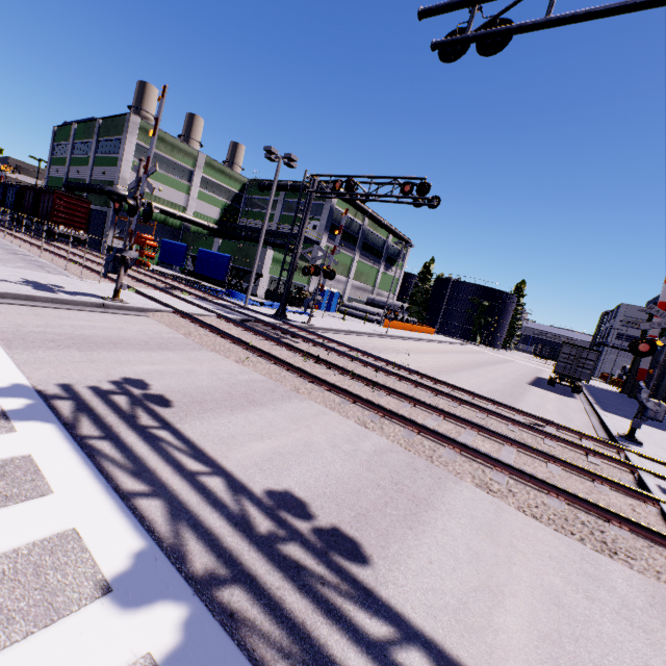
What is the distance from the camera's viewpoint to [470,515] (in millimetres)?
5020

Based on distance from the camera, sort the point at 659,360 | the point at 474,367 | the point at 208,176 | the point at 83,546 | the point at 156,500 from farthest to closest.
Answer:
the point at 208,176 > the point at 474,367 > the point at 659,360 > the point at 156,500 > the point at 83,546

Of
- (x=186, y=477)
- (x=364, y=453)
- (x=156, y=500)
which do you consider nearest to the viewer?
(x=156, y=500)

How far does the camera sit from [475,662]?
9.23 ft

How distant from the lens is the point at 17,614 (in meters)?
2.28

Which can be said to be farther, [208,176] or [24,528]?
[208,176]

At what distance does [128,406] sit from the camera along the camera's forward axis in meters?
5.49

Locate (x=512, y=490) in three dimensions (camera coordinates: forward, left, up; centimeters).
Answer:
(605, -326, -287)

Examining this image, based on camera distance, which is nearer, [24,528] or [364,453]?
[24,528]

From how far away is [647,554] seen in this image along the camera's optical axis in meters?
5.06

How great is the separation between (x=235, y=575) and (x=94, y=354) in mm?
6402

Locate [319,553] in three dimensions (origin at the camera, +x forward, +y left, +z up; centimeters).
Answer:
(353, 14, -233)

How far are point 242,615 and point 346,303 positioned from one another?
45.0m

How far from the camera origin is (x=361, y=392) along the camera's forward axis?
9727 mm

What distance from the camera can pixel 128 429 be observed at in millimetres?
4840

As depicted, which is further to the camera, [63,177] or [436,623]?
[63,177]

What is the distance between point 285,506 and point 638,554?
542cm

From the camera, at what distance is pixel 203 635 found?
2.46 m

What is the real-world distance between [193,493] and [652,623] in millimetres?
5497

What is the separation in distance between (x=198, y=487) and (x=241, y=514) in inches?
26.5

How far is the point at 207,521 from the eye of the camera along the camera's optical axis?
3535 mm

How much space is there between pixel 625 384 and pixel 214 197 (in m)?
54.9

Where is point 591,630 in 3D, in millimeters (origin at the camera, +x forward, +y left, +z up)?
(3486, -2707, -3110)
